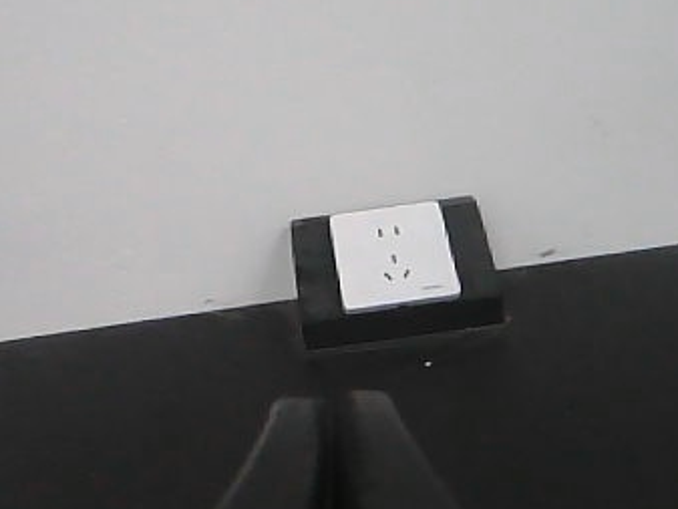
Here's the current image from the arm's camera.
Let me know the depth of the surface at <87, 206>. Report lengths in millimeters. 758 millimetres
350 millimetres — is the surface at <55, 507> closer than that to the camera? nope
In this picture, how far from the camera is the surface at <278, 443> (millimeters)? 103 millimetres
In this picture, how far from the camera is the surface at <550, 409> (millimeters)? 619 millimetres
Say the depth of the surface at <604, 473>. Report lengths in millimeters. 557 millimetres
